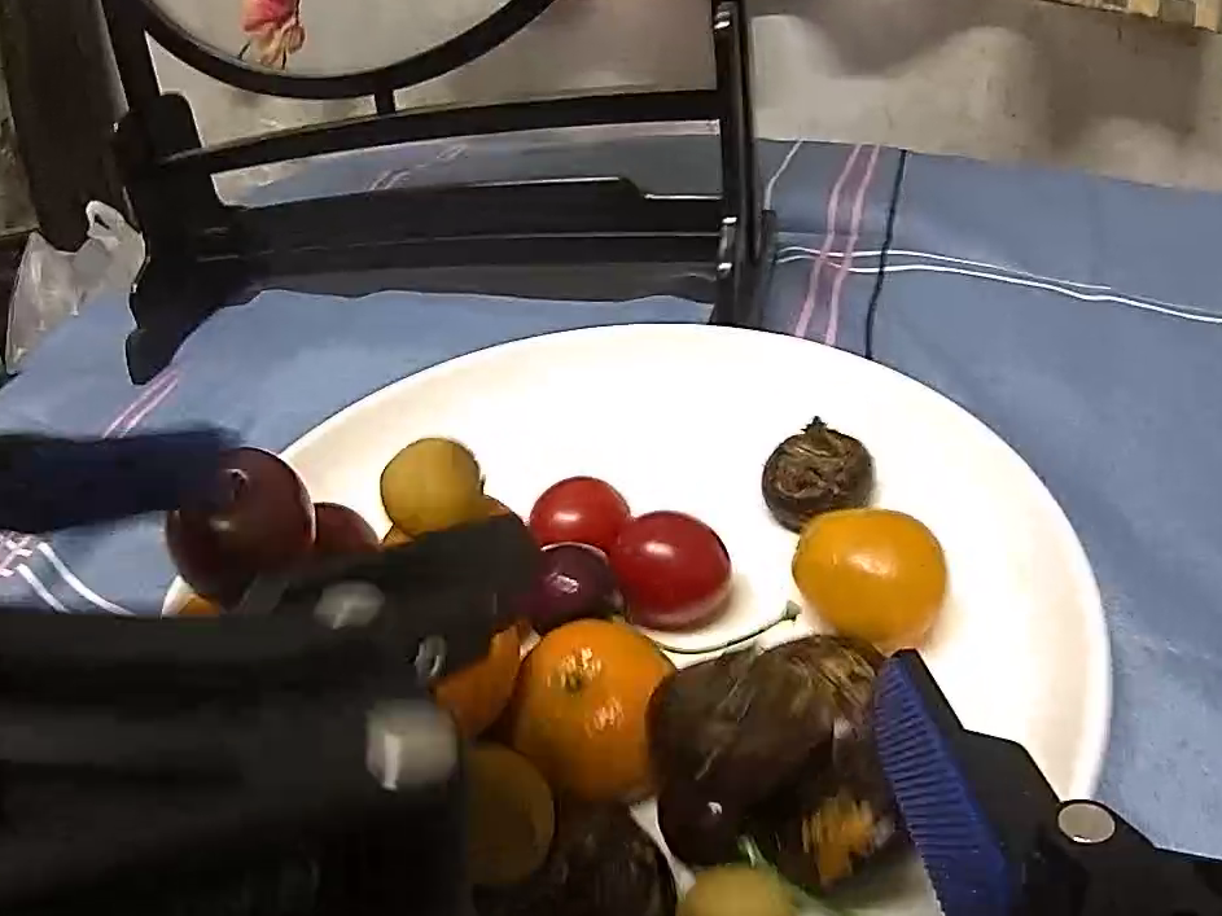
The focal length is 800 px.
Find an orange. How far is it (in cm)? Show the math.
Location: (866, 569)
Edges: (799, 543), (941, 602)
Span in pixels = √((941 − 799)² + (602 − 543)²) = 154 px
True span ≈ 3.9 cm
Depth = focal length × true span / span in pixels = 800 × 3.9 / 154 = 20.3 cm
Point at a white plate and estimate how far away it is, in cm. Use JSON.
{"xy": [679, 416], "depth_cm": 28.2}
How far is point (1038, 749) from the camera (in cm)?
15.5
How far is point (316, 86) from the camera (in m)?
0.336
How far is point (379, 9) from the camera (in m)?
0.315
